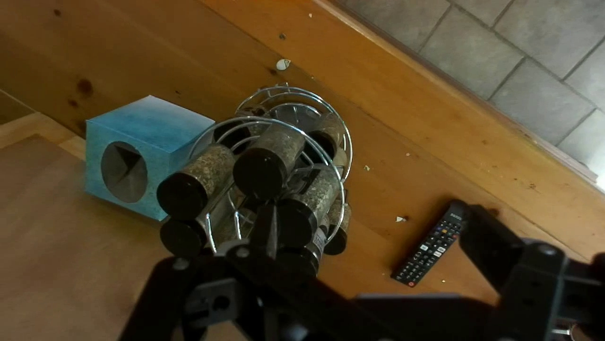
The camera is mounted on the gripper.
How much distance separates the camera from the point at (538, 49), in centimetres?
112.2 cm.
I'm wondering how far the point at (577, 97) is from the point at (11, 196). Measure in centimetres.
149.9 cm.
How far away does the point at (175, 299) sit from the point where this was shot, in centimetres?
9.2 cm.
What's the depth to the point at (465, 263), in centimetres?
54.4 cm.
